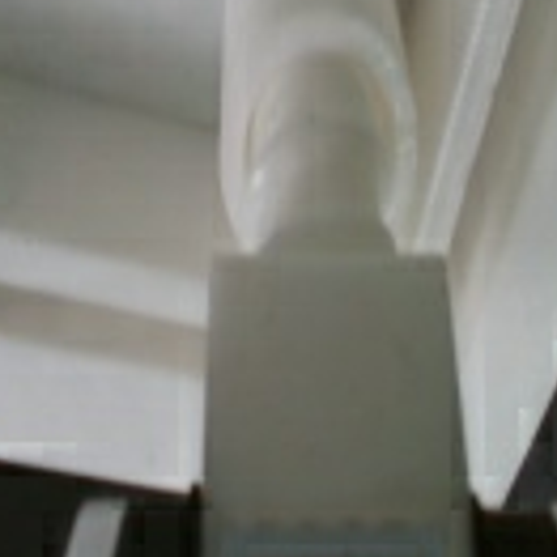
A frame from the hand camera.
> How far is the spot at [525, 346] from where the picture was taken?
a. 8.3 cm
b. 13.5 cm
b.
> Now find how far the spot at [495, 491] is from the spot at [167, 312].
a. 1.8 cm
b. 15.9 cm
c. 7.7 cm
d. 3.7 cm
c.
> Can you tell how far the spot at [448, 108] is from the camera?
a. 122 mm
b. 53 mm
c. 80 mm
a.
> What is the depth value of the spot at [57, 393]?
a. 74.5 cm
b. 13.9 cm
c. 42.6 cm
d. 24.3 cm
b.
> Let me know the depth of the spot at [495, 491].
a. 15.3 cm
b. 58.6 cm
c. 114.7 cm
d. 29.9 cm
a.
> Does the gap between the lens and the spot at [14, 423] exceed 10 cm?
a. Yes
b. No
a.
